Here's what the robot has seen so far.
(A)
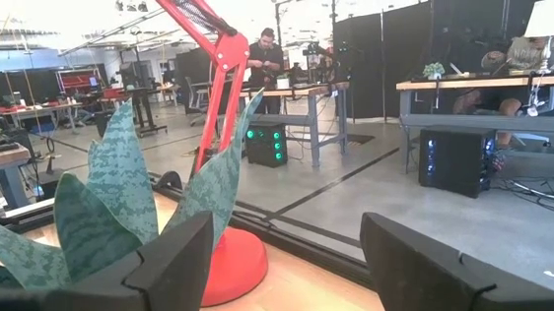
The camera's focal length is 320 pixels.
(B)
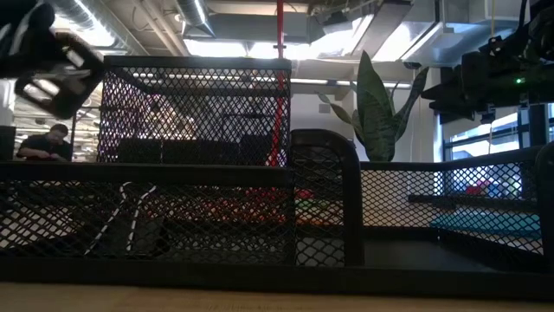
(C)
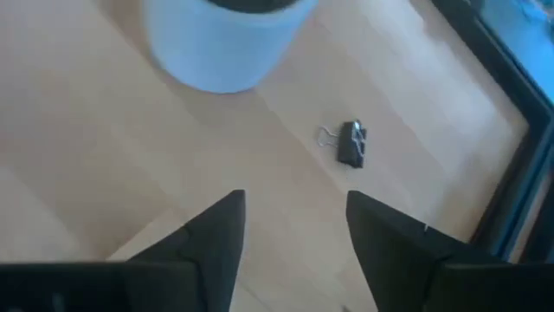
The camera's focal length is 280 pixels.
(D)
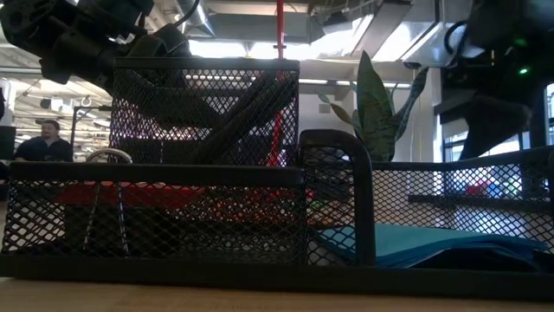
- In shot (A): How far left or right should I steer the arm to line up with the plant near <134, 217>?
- 8.7 cm left.
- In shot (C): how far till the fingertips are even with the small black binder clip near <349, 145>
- Around 10.9 cm.
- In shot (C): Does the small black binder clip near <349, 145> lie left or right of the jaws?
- Right.
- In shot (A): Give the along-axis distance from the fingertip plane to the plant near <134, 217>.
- Around 7.6 cm.
